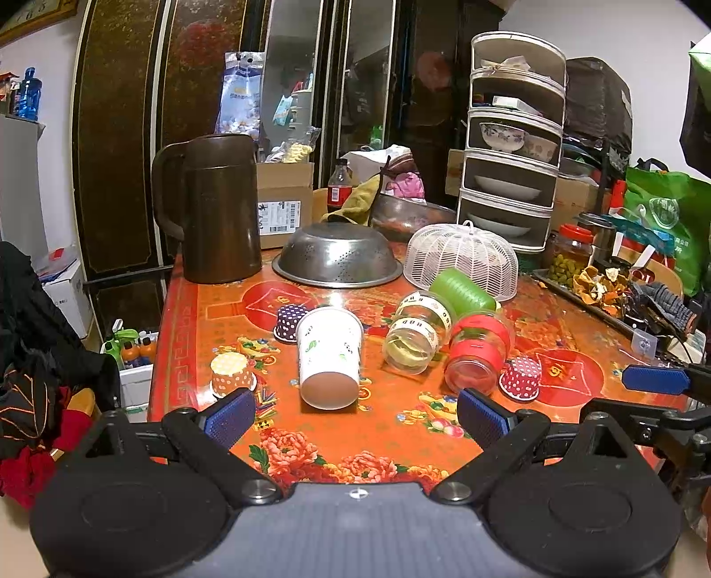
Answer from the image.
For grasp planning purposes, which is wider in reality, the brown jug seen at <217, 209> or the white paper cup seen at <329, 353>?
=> The brown jug.
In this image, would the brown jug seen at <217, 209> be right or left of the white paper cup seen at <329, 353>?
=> Left.
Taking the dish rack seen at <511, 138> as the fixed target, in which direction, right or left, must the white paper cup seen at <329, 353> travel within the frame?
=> Right.
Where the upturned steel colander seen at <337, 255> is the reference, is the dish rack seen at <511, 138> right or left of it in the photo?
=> Right.
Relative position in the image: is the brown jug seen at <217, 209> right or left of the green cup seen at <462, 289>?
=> Left.
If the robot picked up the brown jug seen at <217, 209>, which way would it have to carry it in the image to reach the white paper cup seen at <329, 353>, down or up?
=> Down.
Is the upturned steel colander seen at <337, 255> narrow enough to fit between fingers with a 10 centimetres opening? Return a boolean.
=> False
